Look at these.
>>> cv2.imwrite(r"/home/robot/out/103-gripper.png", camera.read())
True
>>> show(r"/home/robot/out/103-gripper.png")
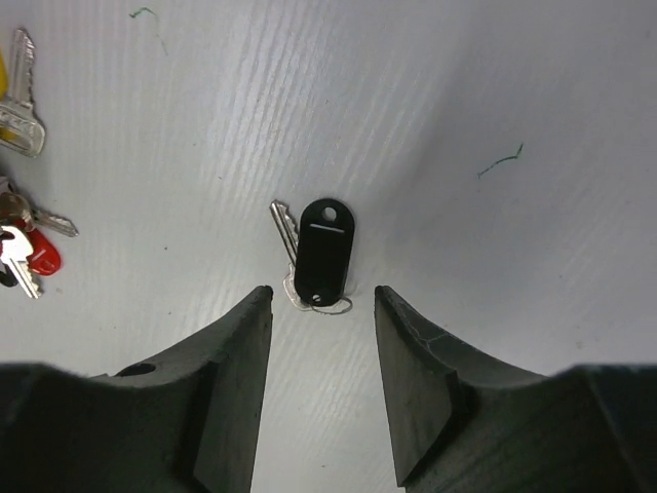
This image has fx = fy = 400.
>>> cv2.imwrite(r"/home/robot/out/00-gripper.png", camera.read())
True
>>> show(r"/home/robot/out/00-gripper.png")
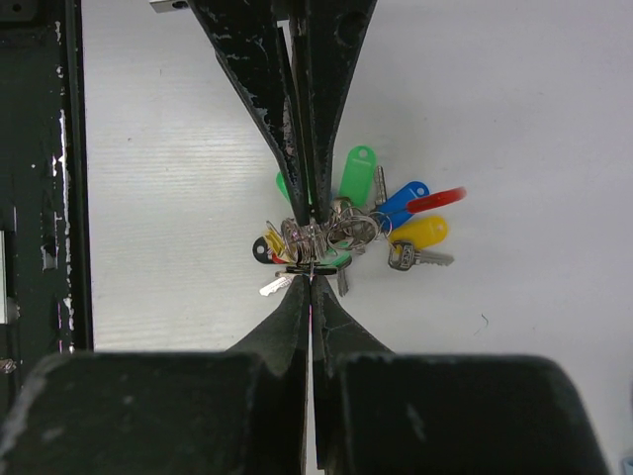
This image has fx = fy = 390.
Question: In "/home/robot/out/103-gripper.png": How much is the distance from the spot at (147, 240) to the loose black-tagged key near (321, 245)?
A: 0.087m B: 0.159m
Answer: A

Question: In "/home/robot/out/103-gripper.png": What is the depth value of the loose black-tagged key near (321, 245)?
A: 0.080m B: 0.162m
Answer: B

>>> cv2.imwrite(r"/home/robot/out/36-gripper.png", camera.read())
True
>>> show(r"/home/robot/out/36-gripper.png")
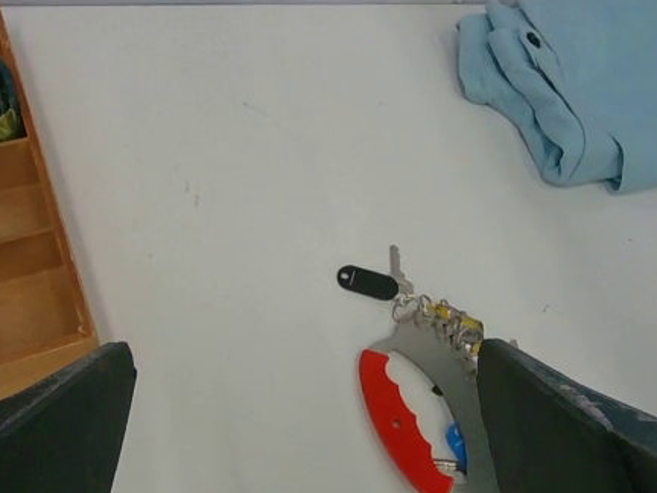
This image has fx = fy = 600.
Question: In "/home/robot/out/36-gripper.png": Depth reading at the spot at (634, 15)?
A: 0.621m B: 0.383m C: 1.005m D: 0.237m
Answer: A

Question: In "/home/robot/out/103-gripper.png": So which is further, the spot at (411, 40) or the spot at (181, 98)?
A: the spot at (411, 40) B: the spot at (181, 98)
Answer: B

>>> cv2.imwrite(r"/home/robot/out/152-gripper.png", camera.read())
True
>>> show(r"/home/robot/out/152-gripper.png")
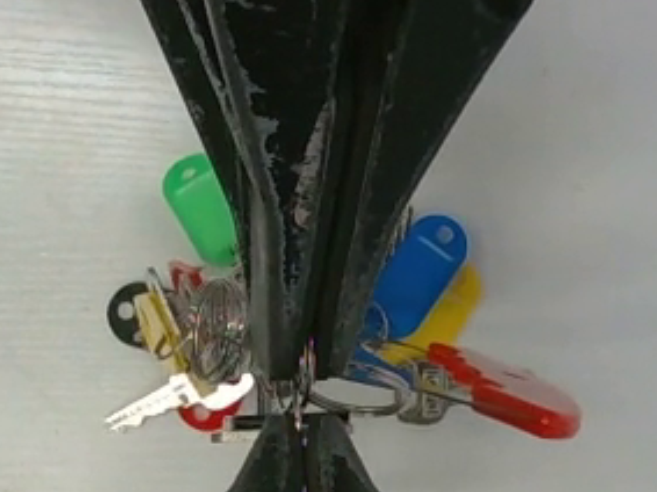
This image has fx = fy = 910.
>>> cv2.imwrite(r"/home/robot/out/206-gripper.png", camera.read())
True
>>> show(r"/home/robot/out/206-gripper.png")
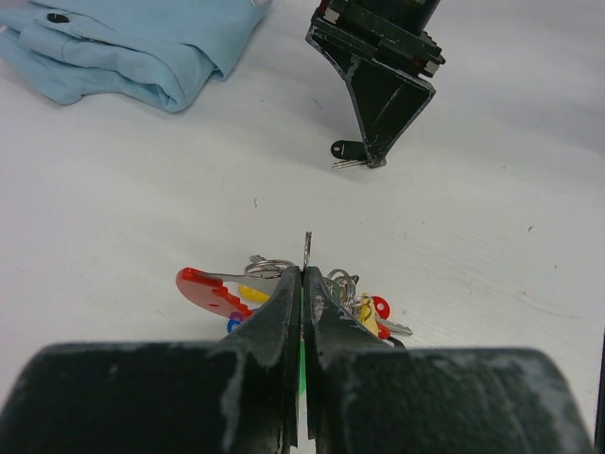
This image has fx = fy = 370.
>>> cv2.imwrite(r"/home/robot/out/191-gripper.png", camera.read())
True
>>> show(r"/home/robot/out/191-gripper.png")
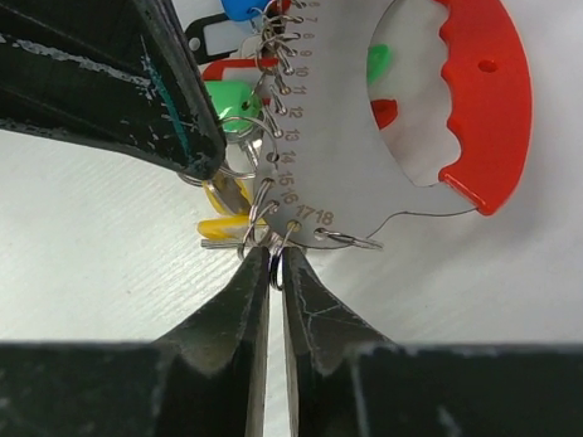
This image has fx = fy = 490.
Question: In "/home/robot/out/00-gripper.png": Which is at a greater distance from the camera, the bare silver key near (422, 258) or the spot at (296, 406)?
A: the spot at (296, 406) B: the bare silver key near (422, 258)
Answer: B

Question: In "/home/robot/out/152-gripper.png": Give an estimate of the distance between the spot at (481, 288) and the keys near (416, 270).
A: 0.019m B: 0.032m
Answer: B

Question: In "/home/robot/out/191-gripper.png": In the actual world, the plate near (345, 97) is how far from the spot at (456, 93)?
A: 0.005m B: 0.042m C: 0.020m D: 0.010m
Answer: B

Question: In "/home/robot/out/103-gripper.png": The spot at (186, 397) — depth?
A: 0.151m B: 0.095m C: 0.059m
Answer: C

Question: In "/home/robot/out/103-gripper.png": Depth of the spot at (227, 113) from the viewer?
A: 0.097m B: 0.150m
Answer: B

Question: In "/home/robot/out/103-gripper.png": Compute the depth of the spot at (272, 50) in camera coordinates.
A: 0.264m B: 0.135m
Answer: B

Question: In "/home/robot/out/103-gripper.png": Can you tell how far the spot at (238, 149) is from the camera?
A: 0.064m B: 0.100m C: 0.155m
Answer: C

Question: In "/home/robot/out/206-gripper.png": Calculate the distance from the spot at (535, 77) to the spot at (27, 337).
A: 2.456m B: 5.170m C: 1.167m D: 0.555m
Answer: D

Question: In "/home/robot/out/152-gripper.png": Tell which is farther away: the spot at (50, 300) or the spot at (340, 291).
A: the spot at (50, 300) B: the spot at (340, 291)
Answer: A

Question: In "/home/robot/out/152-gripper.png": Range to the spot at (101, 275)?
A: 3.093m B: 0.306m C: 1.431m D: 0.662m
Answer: B

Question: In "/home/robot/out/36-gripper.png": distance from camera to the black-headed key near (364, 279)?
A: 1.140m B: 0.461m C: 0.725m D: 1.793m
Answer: B

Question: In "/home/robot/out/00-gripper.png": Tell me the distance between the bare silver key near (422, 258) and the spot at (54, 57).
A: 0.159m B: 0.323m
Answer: B

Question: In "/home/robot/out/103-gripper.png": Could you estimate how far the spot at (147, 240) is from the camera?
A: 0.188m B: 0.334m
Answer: A

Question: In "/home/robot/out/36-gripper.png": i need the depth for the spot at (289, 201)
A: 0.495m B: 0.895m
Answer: A

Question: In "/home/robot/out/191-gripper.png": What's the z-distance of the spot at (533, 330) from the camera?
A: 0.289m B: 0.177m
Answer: B

